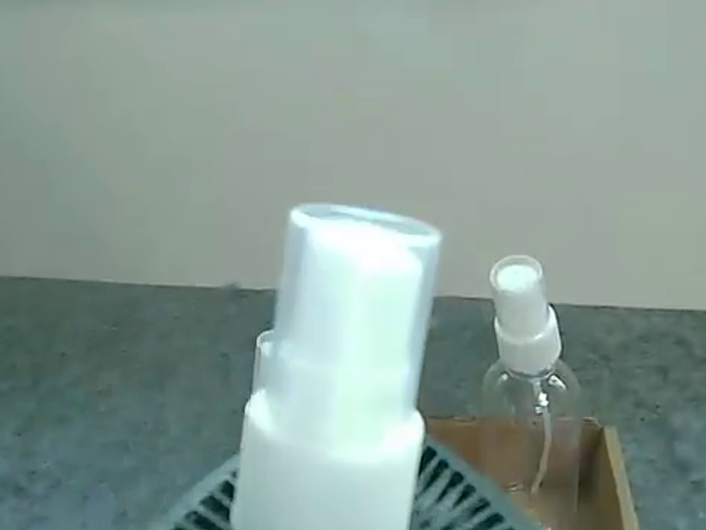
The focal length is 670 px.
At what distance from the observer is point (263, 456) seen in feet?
0.285

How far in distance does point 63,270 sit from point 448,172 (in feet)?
1.070

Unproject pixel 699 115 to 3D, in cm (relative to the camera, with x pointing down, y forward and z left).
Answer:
(-8.4, 36.7, -19.3)

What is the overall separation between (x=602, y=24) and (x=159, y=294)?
13.96 inches

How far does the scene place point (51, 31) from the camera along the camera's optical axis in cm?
44.7

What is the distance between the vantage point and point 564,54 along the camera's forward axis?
370 mm

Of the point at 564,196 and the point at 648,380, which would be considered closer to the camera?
the point at 648,380

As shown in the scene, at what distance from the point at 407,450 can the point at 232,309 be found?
408mm

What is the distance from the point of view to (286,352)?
86 mm

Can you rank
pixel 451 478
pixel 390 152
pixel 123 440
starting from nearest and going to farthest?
pixel 451 478
pixel 123 440
pixel 390 152

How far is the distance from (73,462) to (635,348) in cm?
33.1

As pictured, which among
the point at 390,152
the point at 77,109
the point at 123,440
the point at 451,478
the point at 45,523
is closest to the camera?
the point at 451,478

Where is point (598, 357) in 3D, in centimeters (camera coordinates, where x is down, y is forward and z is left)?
(5.5, 39.1, -14.7)

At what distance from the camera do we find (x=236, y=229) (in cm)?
48.8

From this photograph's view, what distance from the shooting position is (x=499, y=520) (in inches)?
3.76

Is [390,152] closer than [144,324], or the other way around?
[390,152]

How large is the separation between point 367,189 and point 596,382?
0.622 feet

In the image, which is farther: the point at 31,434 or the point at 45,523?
the point at 31,434

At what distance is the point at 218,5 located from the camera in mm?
409

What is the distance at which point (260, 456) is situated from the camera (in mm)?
87

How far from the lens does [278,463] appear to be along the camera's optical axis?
85 millimetres

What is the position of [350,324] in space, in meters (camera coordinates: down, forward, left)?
(0.007, 0.082, 0.000)
